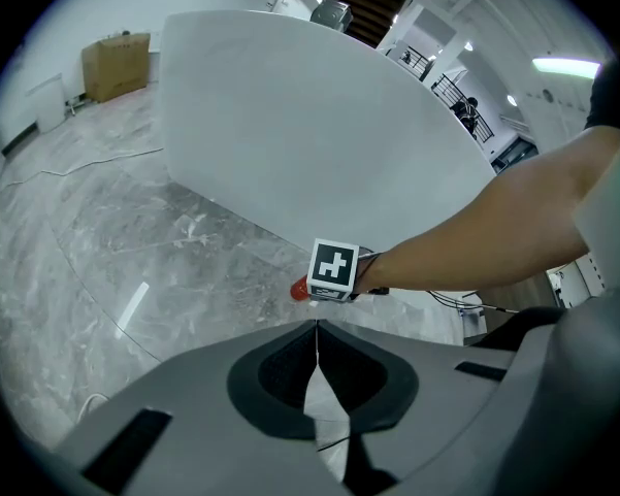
> Can you tell how far the point at (315, 309) is from the camera?
[1] 50.2 cm [2] 24.0 cm
1
> Can you tell how far the red cap at (298, 289) is from the camera?
[1] 22.9 cm [2] 44.9 cm [3] 11.6 cm
2
> Can you tell how far the point at (219, 194) is from the camera?
[1] 23.4 cm [2] 11.3 cm [3] 48.6 cm [4] 5.4 cm
3
> Can you tell how far the point at (366, 206) is from the camera?
[1] 20.2 cm [2] 126.6 cm [3] 37.3 cm [4] 68.7 cm
3
> Can you tell how far the point at (240, 274) is from the camera?
[1] 45.5 cm [2] 22.3 cm [3] 189.0 cm [4] 92.7 cm
1
> Can you tell how far the point at (443, 184) is from the camera?
[1] 25.9 cm [2] 15.5 cm
1
